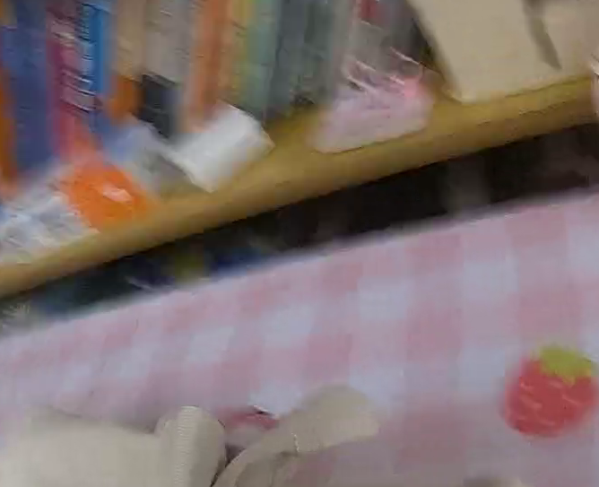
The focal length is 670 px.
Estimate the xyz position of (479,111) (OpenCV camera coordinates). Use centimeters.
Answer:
(8.6, -6.4, 30.9)

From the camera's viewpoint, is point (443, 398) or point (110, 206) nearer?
point (443, 398)

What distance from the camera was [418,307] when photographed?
0.883ft

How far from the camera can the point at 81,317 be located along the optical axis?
15.88 inches

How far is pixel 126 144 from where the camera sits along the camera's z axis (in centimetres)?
40.9

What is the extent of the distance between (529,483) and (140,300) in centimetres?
25.7

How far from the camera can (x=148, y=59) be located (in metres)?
0.413

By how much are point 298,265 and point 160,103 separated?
165mm

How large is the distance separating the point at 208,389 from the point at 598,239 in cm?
18.0

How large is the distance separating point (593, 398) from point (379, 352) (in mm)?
89

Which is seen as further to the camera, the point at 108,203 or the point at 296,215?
the point at 108,203

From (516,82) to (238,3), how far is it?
0.164 meters

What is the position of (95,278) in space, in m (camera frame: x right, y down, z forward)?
(-0.137, 0.022, 0.438)

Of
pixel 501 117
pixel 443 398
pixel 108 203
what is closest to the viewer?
pixel 443 398

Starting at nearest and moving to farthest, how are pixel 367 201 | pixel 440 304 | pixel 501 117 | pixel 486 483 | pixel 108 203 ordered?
pixel 486 483 < pixel 440 304 < pixel 501 117 < pixel 367 201 < pixel 108 203

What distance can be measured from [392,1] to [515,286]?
174 mm

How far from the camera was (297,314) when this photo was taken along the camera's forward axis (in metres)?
0.301

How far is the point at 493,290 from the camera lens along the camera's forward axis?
0.255 meters

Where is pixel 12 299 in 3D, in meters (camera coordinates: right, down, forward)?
(-0.221, 0.038, 0.484)

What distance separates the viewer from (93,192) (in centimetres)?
42.4

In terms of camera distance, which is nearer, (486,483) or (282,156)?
(486,483)

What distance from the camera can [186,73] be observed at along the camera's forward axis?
1.345 ft

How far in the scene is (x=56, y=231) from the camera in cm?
45.0
